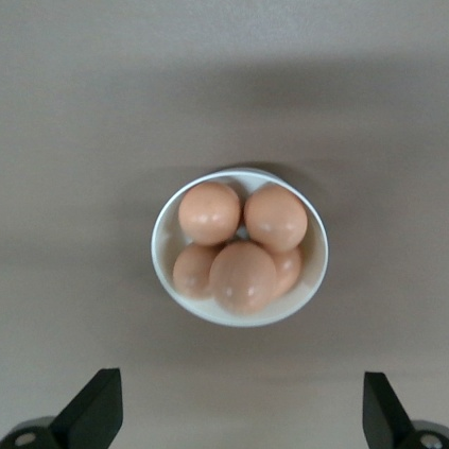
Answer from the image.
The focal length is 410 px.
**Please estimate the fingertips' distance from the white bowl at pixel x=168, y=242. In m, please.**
0.151 m

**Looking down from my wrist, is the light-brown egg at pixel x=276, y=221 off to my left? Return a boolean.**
False

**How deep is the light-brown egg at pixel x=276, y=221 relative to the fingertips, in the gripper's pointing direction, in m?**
0.106 m

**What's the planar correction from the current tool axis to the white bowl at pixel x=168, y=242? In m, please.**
Left 0.062 m and up 0.036 m

